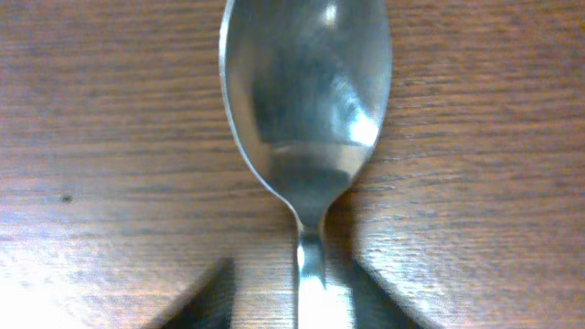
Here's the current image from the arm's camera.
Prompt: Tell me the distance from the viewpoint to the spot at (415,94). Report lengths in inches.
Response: Depth: 3 inches.

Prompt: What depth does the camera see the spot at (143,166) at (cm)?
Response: Approximately 9 centimeters.

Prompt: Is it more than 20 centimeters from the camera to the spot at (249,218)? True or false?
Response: False.

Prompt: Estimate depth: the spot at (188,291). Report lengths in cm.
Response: The spot at (188,291) sits about 10 centimeters away.

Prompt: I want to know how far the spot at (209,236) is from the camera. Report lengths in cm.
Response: Around 10 centimeters.

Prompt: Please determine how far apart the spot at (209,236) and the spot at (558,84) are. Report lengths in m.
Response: They're about 0.11 meters apart.

